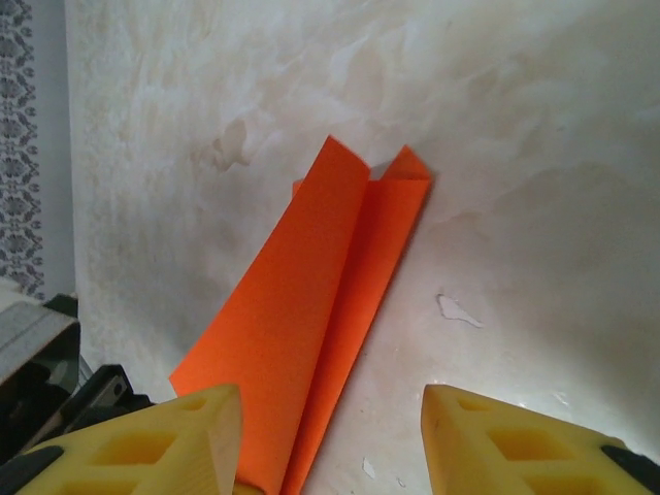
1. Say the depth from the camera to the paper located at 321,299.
13.3 cm.
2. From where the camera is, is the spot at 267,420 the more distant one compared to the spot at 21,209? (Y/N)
N.
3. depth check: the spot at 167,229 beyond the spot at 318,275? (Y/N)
Y.
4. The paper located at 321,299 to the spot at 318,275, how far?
0.9 cm.
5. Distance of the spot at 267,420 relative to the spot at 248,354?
3.1 cm.
